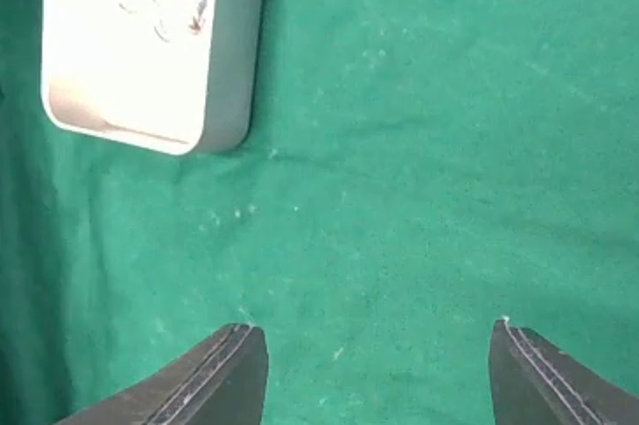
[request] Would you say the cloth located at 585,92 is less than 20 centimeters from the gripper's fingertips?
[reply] yep
